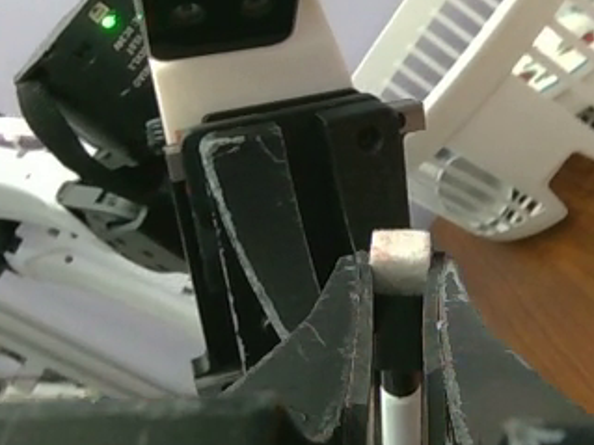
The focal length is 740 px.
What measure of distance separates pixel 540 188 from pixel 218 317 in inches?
14.03

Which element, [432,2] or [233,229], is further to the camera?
[432,2]

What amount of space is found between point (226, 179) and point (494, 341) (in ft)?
0.378

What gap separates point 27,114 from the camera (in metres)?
0.284

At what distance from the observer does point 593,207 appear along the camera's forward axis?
53.0cm

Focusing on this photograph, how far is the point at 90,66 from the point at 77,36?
11 mm

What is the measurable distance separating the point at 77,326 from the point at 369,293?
2.592 feet

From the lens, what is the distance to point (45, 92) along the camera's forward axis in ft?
0.891

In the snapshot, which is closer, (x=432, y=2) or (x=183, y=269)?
(x=183, y=269)

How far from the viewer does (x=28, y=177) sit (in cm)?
41.4

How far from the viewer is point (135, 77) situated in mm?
267

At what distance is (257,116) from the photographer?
8.29 inches

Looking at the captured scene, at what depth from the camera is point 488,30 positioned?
0.440 meters

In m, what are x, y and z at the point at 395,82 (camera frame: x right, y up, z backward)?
(0.104, 0.147, -0.763)

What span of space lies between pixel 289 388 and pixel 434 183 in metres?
0.483

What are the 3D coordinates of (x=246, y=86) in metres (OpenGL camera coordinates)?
(-0.014, 0.040, -0.219)

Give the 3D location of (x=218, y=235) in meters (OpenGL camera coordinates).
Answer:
(-0.021, -0.003, -0.209)

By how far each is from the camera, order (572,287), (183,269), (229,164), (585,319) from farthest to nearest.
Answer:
(572,287) > (585,319) > (183,269) > (229,164)

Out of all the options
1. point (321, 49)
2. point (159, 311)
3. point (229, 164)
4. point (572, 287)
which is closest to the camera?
point (229, 164)

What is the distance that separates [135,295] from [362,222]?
0.362m

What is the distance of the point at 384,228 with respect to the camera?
21.0cm

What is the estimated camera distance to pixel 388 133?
0.208 m
